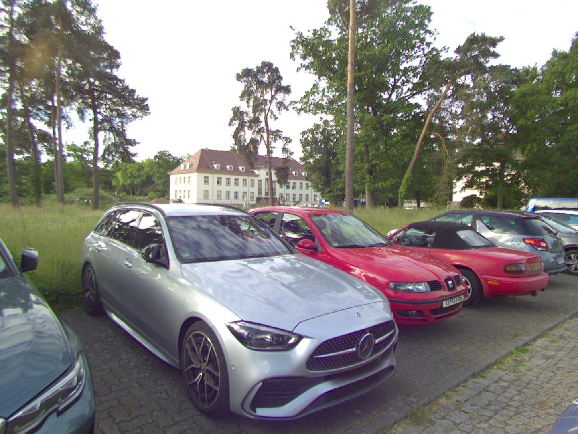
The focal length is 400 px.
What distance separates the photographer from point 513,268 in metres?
5.96

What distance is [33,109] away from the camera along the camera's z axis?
151ft

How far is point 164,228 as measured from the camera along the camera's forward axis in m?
3.87

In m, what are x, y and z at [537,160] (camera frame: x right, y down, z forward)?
(31.21, -6.86, 51.66)

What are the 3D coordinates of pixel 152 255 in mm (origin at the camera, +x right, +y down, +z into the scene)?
(-1272, 342, 3614)

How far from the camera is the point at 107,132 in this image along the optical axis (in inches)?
1783

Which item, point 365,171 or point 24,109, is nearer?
point 24,109

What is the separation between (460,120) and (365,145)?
10900mm

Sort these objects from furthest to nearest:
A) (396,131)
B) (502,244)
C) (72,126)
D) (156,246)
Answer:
(396,131) → (72,126) → (502,244) → (156,246)

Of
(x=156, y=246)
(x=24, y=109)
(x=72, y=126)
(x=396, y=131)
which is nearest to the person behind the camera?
(x=156, y=246)

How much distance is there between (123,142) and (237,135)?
16.6m

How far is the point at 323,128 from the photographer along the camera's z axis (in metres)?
74.5

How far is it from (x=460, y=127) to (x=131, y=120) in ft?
125

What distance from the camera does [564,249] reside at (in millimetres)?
8343

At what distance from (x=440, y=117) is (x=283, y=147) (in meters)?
22.2

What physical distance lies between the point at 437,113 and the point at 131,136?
35.5 m

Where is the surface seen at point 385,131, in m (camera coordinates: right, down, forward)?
(11.81, -10.10, 49.05)

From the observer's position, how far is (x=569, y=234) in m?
10.1

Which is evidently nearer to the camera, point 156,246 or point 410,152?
point 156,246

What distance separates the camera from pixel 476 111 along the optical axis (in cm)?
4224

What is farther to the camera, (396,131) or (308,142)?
(308,142)

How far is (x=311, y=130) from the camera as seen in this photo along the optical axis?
246 ft

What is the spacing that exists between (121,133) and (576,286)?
46.2 m
